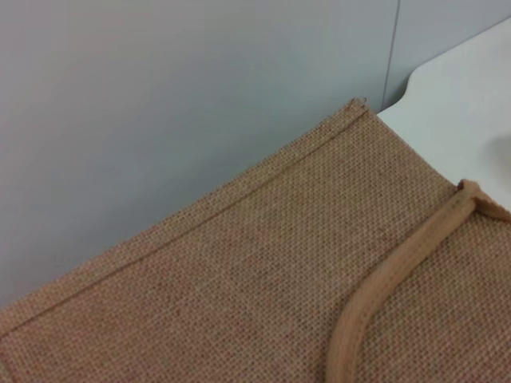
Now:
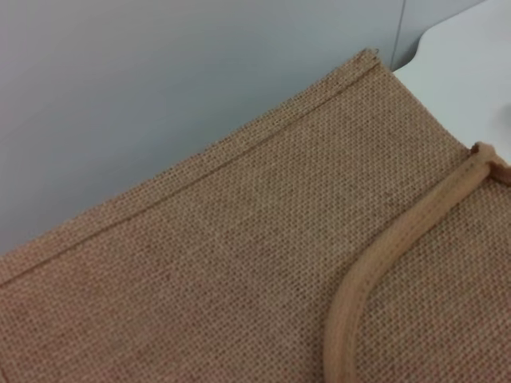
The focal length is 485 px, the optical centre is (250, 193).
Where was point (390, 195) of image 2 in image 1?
[383, 231]
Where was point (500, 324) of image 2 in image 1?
[490, 350]
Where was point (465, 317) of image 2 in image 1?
[457, 344]
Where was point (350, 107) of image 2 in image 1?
[343, 151]
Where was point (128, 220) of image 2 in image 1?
[141, 260]
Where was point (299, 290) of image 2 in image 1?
[300, 320]
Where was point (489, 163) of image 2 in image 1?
[473, 199]
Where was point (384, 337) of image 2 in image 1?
[382, 363]
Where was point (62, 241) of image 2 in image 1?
[81, 281]
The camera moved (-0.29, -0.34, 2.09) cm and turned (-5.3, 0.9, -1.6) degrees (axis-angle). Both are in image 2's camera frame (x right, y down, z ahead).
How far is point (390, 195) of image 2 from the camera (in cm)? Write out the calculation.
In image 1: (383, 231)
Lens distortion: small
Corrected for the turn = (383, 231) rotated by (5.3, -0.9, 1.6) degrees = (374, 190)
Parallax in x = 374 - 390 = -16 px
Pixels from centre = 374 - 250 = 124 px
Depth = (focal length × move right - pixels from centre × move ahead) / parallax = (485 × (-0.29) - 124 × 2.09) / (-16) = (-140.65 - 259.16) / (-16) = -399.81 / (-16) = 25.0 cm
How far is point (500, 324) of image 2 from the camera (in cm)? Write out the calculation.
In image 1: (490, 350)
Lens distortion: small
Corrected for the turn = (490, 350) rotated by (5.3, -0.9, 1.6) degrees = (471, 307)
Parallax in x = 471 - 500 = -29 px
Pixels from centre = 471 - 250 = 221 px
Depth = (focal length × move right - pixels from centre × move ahead) / parallax = (485 × (-0.29) - 221 × 2.09) / (-29) = (-140.65 - 461.89) / (-29) = -602.54 / (-29) = 20.8 cm
